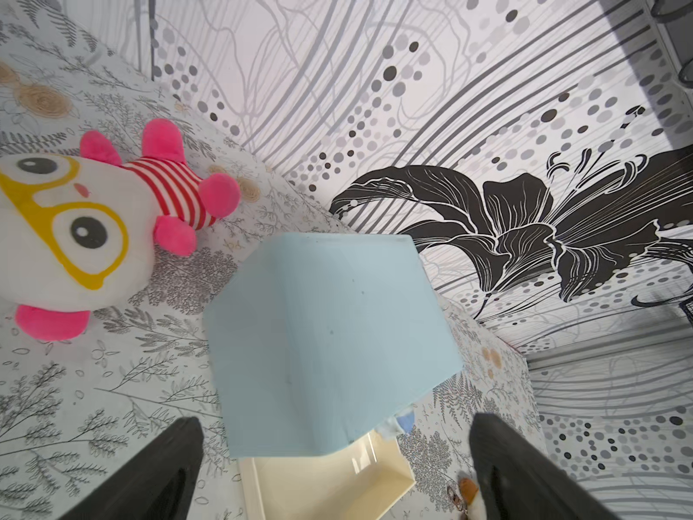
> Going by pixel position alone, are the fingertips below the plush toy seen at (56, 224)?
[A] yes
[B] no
A
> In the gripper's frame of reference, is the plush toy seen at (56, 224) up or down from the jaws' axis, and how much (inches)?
Up 0.8 inches.
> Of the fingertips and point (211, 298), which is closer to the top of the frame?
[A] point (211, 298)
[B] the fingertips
A
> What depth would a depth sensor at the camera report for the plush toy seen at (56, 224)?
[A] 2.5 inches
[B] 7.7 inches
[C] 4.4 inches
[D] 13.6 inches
B
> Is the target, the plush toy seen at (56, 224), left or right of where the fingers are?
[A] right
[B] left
B
